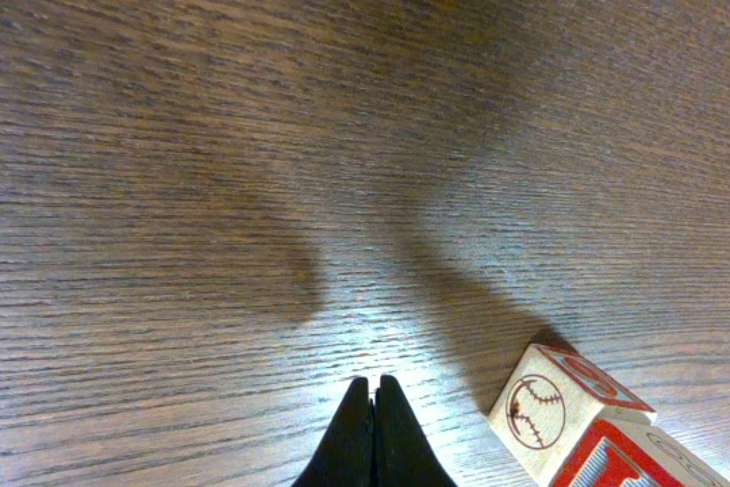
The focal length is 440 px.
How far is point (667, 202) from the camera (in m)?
0.139
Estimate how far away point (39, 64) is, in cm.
7.0
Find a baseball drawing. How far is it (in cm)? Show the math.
Position in the image: (534, 405)
Endpoints: (536, 375), (536, 448)
Span in pixels = 448 - 375 = 73 px
Real span: about 2.0 cm
Distance from the camera = focal length * real span / span in pixels = 440 * 2.0 / 73 = 12.1 cm
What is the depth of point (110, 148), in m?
0.077
